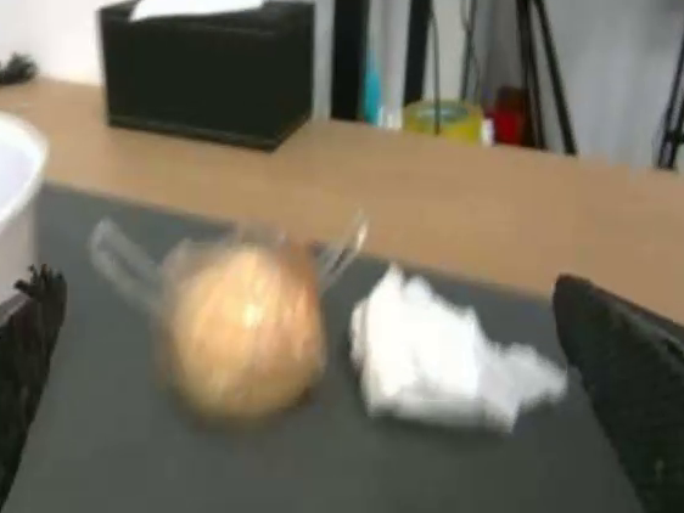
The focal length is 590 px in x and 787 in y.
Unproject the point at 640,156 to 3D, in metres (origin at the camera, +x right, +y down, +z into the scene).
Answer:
(1.234, -0.312, 2.663)

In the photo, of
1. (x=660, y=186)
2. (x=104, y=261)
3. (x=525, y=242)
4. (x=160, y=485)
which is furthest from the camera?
(x=660, y=186)

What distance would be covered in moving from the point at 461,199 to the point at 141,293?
0.286 m

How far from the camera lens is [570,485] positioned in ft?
0.892

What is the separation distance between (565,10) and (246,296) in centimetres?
261.8

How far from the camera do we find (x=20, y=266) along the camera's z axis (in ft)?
0.801

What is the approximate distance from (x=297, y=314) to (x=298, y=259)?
0.031 meters

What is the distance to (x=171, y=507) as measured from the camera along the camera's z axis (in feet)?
0.798

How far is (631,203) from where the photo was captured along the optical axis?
549 millimetres

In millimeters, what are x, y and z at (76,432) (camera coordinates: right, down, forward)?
(-129, 64, 273)

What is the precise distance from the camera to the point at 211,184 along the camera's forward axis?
53.0 cm

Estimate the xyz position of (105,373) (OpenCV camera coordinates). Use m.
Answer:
(-0.128, 0.047, 0.306)

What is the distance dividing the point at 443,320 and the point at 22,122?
55.4cm

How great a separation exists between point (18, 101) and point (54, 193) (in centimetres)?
28.5

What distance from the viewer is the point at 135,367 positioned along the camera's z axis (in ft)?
1.025

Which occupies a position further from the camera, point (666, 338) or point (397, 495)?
point (397, 495)

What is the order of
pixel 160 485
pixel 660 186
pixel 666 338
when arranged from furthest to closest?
pixel 660 186 > pixel 160 485 > pixel 666 338

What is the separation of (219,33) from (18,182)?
30.2 cm

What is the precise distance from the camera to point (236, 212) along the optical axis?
488 millimetres

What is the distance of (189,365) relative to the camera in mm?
267

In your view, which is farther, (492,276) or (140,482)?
(492,276)

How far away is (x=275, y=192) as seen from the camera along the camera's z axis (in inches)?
20.58

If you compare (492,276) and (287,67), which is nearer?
(492,276)
